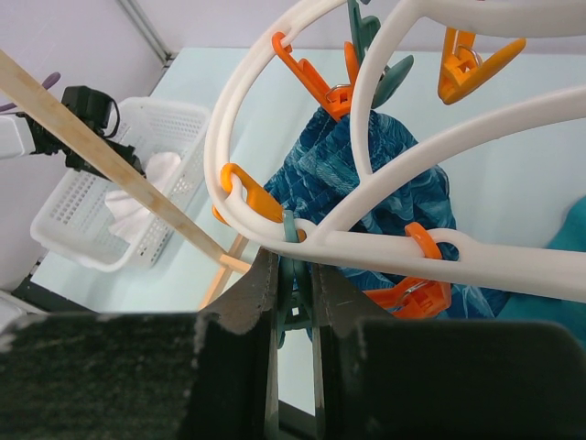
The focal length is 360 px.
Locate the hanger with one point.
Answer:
[394,246]

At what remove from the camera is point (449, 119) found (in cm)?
62.8

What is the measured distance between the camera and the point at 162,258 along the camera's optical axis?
67.0 centimetres

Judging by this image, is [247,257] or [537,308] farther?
[247,257]

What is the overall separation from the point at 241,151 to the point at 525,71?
0.543 meters

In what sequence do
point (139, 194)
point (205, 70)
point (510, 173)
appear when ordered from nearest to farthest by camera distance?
point (139, 194)
point (510, 173)
point (205, 70)

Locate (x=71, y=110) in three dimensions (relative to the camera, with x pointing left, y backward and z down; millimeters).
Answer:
(347, -576, -171)

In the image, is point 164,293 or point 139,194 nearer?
point 139,194

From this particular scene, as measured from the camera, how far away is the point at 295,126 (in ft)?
2.353

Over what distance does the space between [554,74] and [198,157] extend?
2.109ft

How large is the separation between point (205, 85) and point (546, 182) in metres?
0.720

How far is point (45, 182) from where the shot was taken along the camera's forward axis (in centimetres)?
79.9

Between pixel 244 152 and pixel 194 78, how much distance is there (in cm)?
29.9

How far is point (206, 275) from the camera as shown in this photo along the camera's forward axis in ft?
2.050

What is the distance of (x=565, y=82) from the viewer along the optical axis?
0.594 meters

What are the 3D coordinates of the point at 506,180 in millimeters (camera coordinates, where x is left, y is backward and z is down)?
(-337, -545, -58)

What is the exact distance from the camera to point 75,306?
0.686 metres

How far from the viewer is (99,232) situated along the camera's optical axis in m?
0.747
